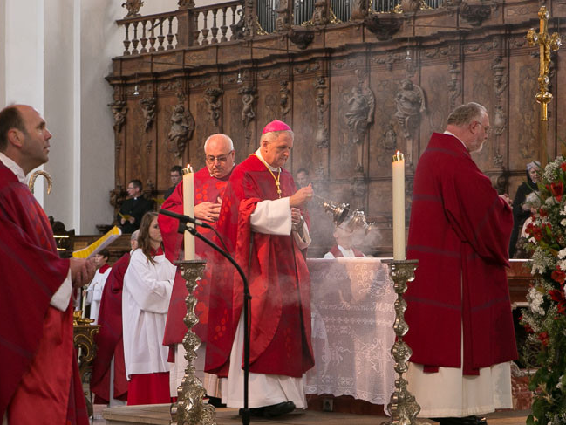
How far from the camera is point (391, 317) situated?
251 inches

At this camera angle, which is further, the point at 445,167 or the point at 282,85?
the point at 282,85

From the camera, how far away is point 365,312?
21.8 ft

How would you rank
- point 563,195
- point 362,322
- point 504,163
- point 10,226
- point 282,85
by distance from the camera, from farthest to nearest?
point 282,85 → point 504,163 → point 362,322 → point 563,195 → point 10,226

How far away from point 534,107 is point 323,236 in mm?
3272

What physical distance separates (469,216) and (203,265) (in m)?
1.41

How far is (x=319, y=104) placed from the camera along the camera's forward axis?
48.9 feet

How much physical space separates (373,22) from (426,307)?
8548mm

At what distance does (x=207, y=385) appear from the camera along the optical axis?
7202 millimetres

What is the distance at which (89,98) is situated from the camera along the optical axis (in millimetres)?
17234

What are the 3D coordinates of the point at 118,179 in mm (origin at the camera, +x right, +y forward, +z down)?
(-2559, 17453, -514)

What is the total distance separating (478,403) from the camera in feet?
19.7

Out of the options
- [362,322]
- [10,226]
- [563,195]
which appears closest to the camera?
[10,226]

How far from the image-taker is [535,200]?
5.36 meters

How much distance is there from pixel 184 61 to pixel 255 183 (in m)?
10.1

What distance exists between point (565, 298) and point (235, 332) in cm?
221

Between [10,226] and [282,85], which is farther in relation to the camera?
[282,85]

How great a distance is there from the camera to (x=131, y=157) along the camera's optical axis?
56.8ft

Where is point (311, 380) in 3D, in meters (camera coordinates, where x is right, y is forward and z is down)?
(0.18, 6.97, 1.04)

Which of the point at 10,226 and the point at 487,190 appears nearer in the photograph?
the point at 10,226

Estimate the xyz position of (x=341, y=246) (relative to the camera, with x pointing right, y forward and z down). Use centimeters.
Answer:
(46, 876, 27)

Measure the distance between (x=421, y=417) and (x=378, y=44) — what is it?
352 inches

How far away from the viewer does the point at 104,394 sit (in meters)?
9.83
